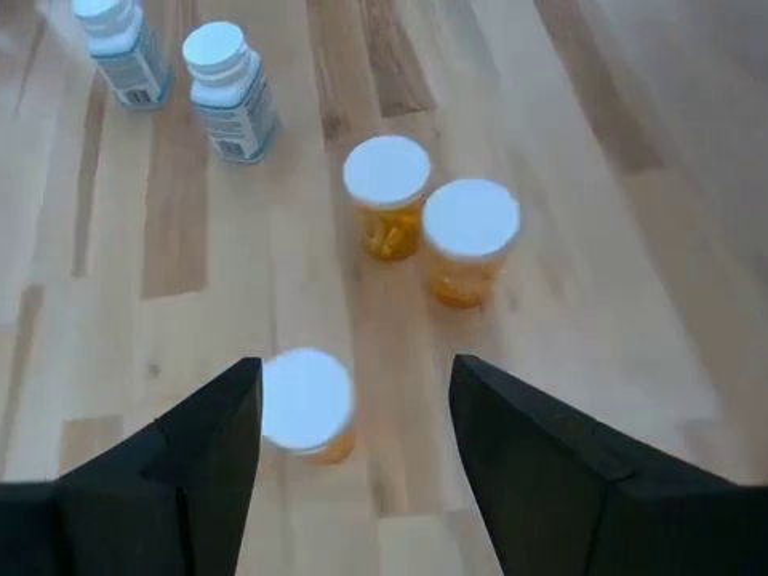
The white cap located at column 386, row 173 right of the gripper? True or false? true
What's the spacing between the jaw tips and the white bottle located at column 229, row 95? Round it. 27 cm
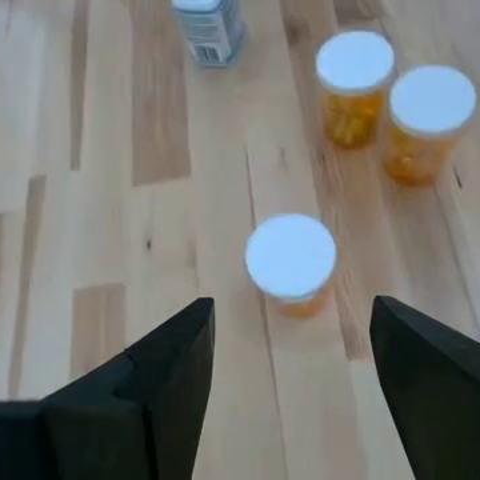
The white cap located at column 356, row 58 right of the gripper? True or false? true
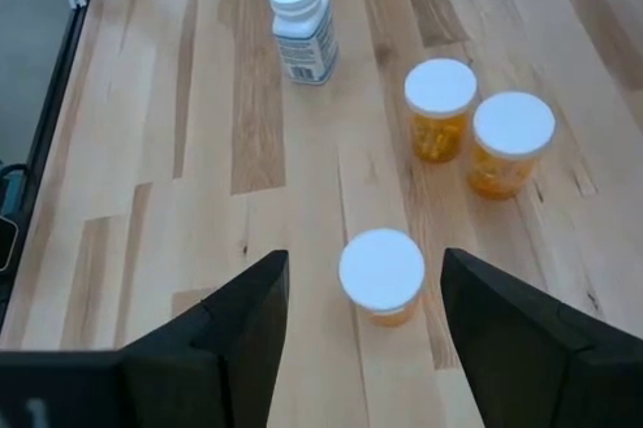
The white cap located at column 380, row 263 right of the gripper? True or false? true
